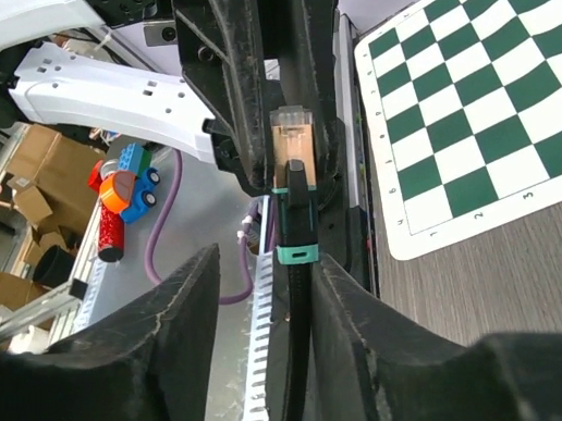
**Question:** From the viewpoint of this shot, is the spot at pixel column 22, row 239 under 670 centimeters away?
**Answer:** yep

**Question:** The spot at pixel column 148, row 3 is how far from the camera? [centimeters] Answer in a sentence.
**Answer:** The distance between the lens and the spot at pixel column 148, row 3 is 26.6 centimeters.

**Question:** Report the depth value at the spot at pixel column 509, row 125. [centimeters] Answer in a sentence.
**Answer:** From the viewpoint of this photo, the spot at pixel column 509, row 125 is 38.8 centimeters away.

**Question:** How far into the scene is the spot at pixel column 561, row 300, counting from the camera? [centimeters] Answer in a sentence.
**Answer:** The spot at pixel column 561, row 300 lies at roughly 29.8 centimeters from the camera.

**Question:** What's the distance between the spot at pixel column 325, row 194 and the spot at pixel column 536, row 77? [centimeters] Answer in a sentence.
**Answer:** The segment joining the spot at pixel column 325, row 194 and the spot at pixel column 536, row 77 has a length of 20.8 centimeters.

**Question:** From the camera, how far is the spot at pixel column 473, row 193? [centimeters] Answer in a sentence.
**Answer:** The spot at pixel column 473, row 193 sits 37.9 centimeters from the camera.

